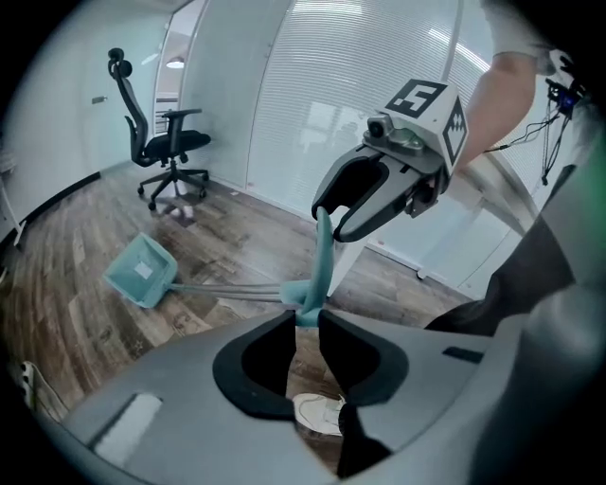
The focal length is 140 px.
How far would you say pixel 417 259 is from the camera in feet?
3.333

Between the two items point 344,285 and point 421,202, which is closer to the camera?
point 421,202

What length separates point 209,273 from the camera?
575mm

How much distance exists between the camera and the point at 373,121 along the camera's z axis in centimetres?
11.6

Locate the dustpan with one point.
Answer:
(143,270)

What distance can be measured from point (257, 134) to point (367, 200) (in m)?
1.160

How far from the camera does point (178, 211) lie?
0.799 metres

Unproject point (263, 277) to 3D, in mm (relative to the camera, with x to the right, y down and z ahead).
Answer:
(-194, 171, 649)

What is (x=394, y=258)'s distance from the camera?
105.0 cm

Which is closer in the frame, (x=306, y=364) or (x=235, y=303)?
(x=306, y=364)

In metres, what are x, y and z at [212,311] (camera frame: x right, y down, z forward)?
(-0.354, 0.271, 0.461)

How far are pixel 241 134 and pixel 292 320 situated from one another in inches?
51.88

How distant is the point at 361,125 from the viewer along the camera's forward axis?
687mm

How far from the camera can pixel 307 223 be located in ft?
3.623

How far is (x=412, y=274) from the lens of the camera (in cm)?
98.2

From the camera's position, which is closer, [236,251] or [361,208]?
[361,208]

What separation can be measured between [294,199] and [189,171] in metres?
1.035

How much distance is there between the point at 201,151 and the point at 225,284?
1.409m
